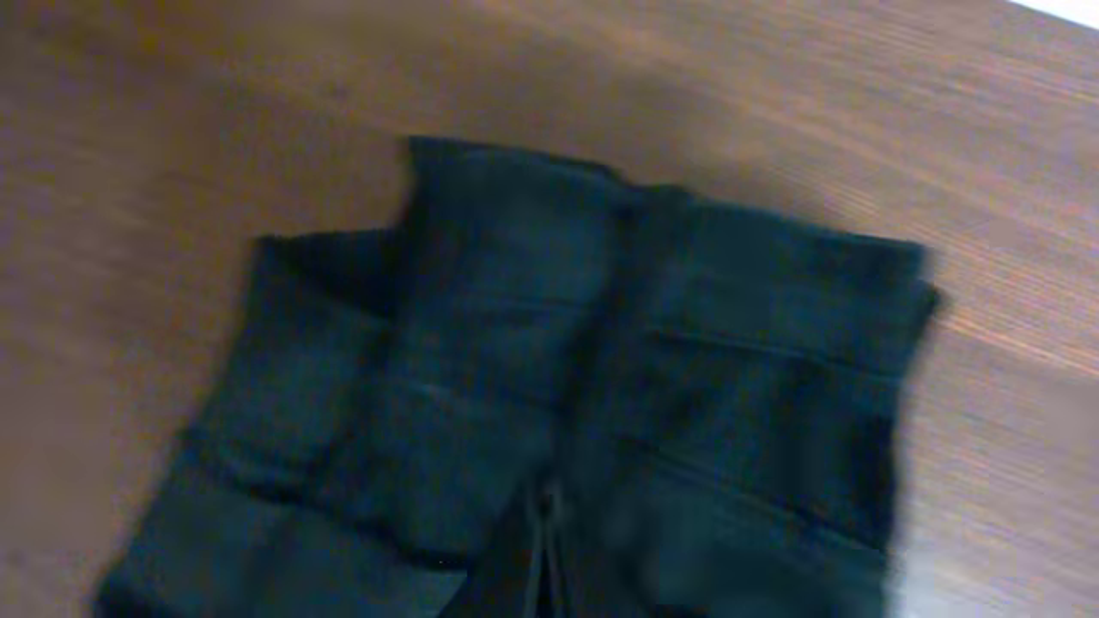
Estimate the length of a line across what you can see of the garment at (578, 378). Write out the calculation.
True span ≈ 28.2 cm
Opposite edges: (222, 376), (902, 380)
Span in pixels = √((902 − 222)² + (380 − 376)²) = 680 px
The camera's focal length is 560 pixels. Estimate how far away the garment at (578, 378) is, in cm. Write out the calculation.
Distance from the camera = focal length × true span / span in pixels = 560 × 28.2 / 680 = 23.2 cm
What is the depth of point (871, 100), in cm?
24.2
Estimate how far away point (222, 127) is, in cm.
23.8
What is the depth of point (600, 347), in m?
0.233
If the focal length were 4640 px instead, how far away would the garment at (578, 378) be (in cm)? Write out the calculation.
Distance from the camera = focal length × true span / span in pixels = 4640 × 28.2 / 680 = 192.4 cm
